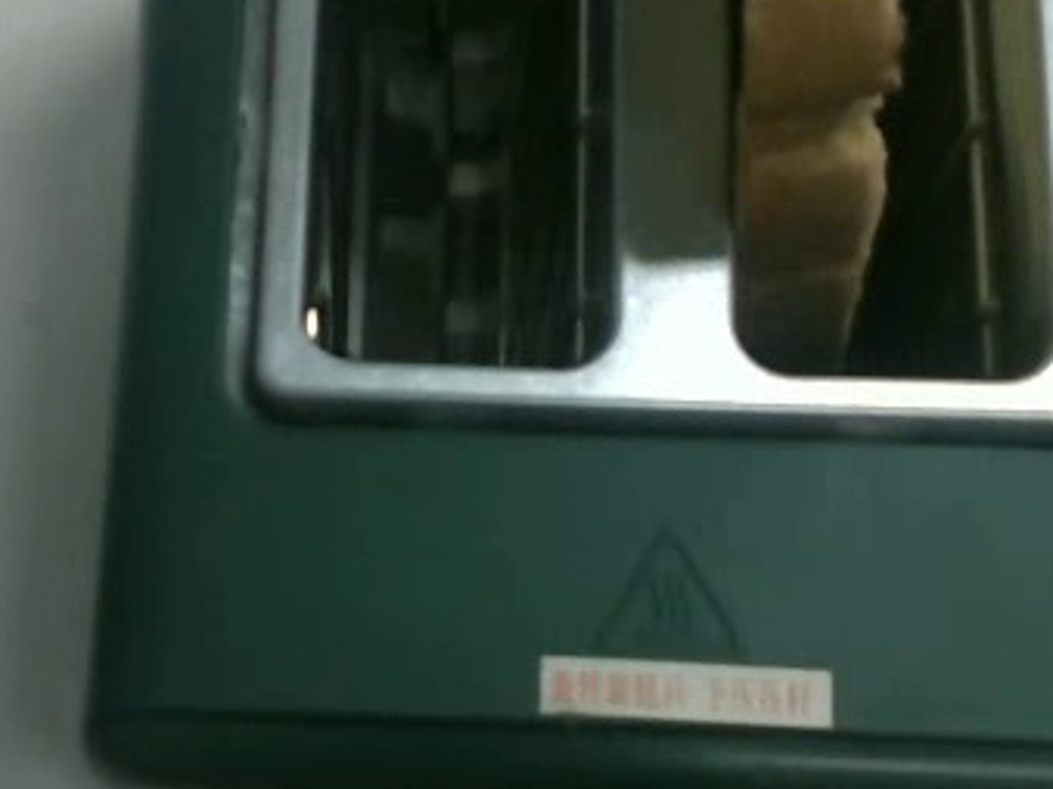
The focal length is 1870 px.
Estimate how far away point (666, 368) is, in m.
0.212
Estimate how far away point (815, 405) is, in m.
0.210
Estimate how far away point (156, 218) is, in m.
0.216
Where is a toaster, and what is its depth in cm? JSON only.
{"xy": [389, 604], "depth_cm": 20.4}
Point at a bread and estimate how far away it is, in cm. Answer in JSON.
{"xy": [821, 100], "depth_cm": 21.1}
